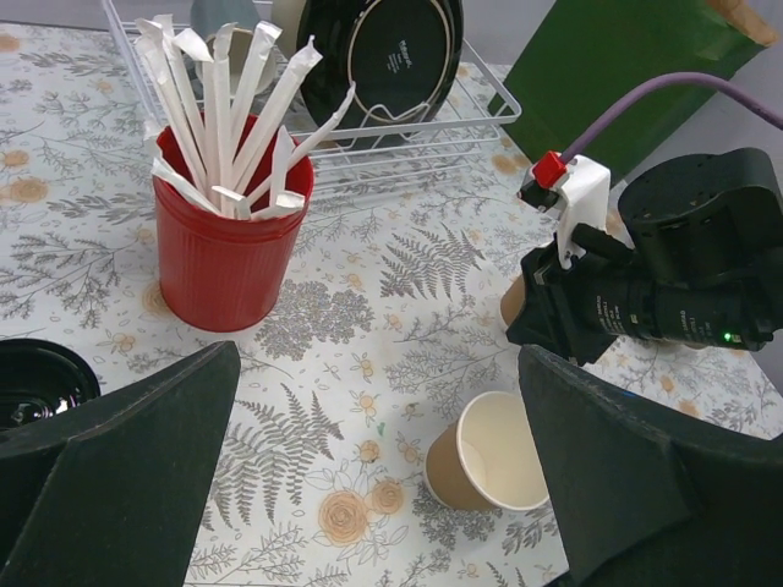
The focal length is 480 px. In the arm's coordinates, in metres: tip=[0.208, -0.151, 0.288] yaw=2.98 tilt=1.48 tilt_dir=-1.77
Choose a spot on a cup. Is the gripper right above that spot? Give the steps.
Cup: at (482, 465)
Spot straight below the gripper: (247, 510)
Gap right in the picture ≈ 0.195 m
Gap up in the picture ≈ 0.048 m
Picture right, in the arm's axes = (cos(yaw), sin(yaw)) = (cos(2.98), sin(2.98)) = (-0.987, 0.161)
Picture up, in the arm's axes = (-sin(yaw), cos(yaw)) = (-0.161, -0.987)
Move = gap right × picture right + gap up × picture up = 0.195 × (-0.987, 0.161) + 0.048 × (-0.161, -0.987) = (-0.200, -0.016) m
Goal = tip + move = (0.208, -0.151) + (-0.200, -0.016) = (0.008, -0.167) m
Length of the move = √((-0.200)² + (-0.016)²) = 0.201 m
Lined up (within 0.02 m)? 0.201 ≥ 0.02, so no
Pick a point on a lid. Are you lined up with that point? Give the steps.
Lid: at (47, 379)
Spot straight below the gripper: (247, 510)
Gap right in the picture ≈ -0.145 m
Gap up in the picture ≈ 0.058 m
Picture right, in the arm's axes = (cos(yaw), sin(yaw)) = (cos(2.98), sin(2.98)) = (-0.987, 0.161)
Picture up, in the arm's axes = (-sin(yaw), cos(yaw)) = (-0.161, -0.987)
Move = gap right × picture right + gap up × picture up = -0.145 × (-0.987, 0.161) + 0.058 × (-0.161, -0.987) = (0.134, -0.081) m
Goal = tip + move = (0.208, -0.151) + (0.134, -0.081) = (0.342, -0.232) m
Length of the move = √(0.134² + (-0.081)²) = 0.157 m
Lined up (within 0.02 m)? 0.157 ≥ 0.02, so no
